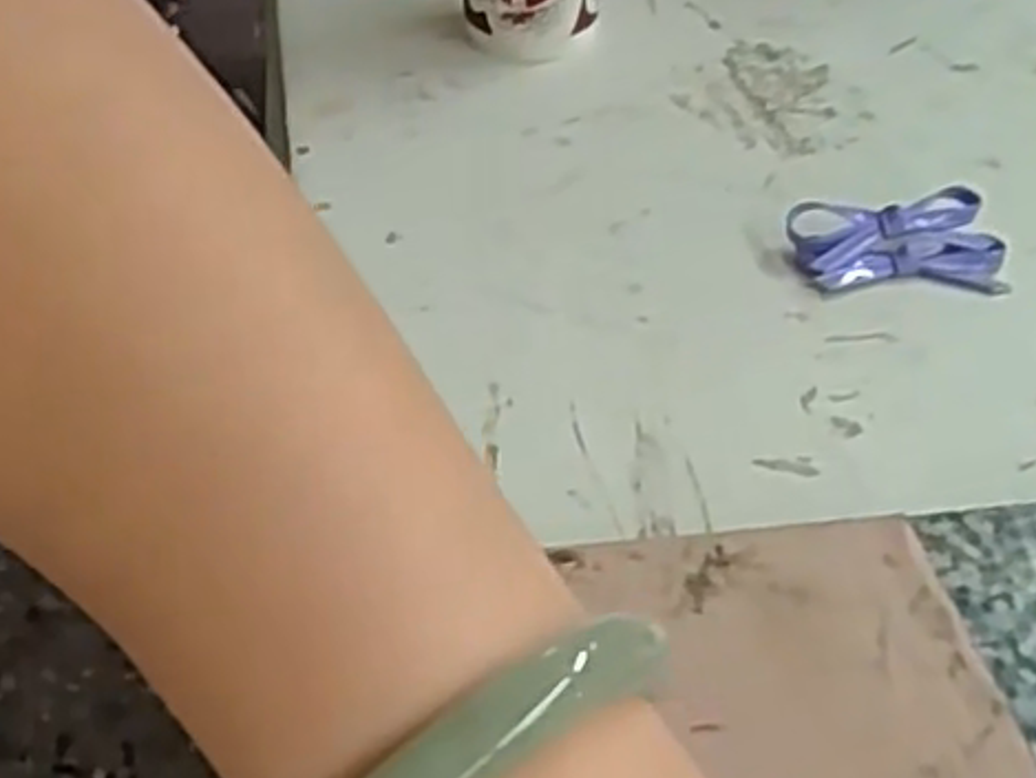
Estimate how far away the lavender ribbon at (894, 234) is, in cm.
51.3
